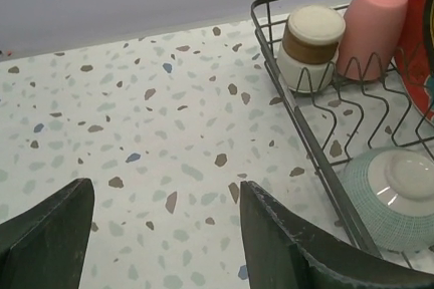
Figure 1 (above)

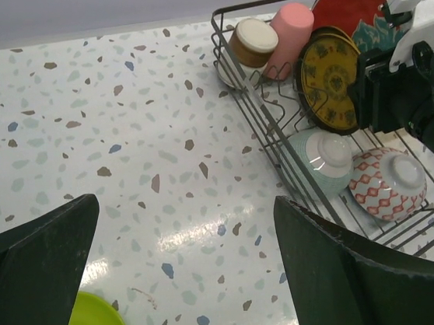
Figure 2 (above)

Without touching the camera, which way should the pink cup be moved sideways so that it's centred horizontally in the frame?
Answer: left
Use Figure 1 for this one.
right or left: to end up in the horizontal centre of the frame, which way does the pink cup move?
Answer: left
